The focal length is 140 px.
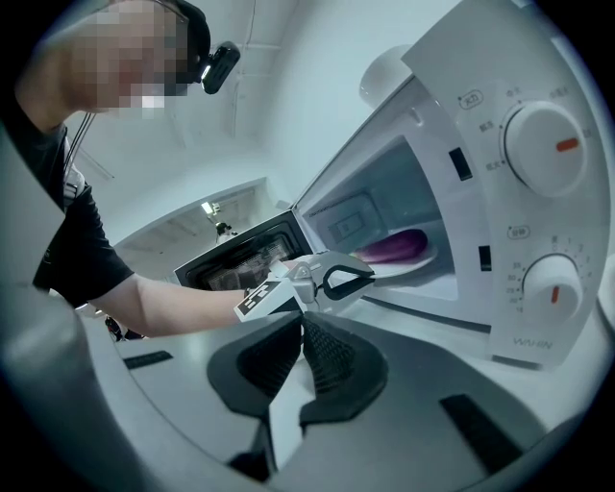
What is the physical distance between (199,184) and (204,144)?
82.3cm

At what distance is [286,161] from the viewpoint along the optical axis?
2.042m

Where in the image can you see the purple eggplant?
(395, 246)

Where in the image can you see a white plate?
(408,266)

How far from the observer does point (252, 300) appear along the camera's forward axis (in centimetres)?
14.2

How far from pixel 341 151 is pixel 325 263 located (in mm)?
145

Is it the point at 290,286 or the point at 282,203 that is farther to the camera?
the point at 282,203

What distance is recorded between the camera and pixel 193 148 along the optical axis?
1.898 meters

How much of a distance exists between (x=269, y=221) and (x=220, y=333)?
309 mm

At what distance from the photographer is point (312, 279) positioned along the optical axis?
0.571 feet

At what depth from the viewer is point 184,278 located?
0.994 feet

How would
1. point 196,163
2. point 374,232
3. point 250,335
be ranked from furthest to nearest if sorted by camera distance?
1. point 196,163
2. point 374,232
3. point 250,335

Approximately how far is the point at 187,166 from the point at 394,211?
293.5 centimetres

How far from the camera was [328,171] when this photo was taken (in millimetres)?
197

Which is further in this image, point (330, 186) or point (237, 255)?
point (237, 255)

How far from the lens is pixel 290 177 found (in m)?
2.159

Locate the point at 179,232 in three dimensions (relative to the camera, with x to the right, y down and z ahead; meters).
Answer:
(-3.894, -0.379, 3.631)

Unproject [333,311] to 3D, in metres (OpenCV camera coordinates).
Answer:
(0.040, 0.097, 0.194)

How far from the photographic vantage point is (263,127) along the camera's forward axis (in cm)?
204.7
